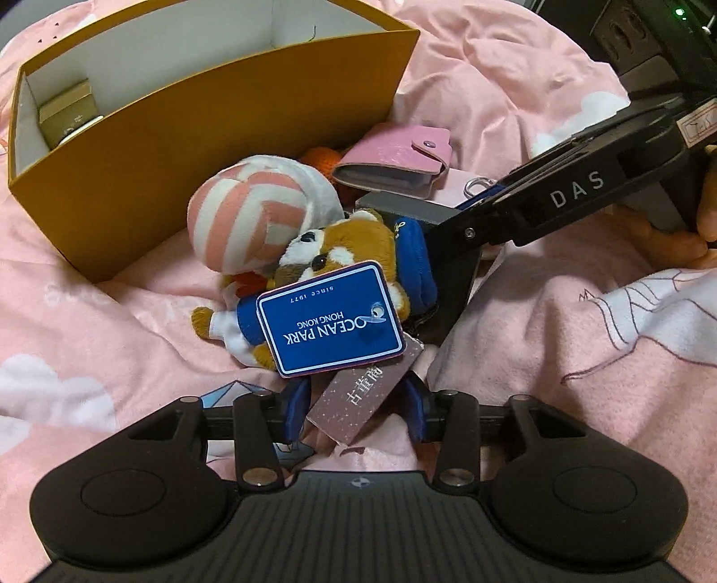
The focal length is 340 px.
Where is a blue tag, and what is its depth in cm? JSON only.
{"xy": [332, 320], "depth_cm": 12.0}
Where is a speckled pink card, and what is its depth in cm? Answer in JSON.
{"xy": [357, 391], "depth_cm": 12.5}
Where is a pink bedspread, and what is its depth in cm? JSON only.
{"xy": [90, 359], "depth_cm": 12.9}
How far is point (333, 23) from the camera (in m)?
0.248
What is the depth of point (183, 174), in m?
0.173
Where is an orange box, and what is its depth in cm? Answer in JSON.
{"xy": [200, 85], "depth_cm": 13.0}
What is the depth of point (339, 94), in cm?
21.1
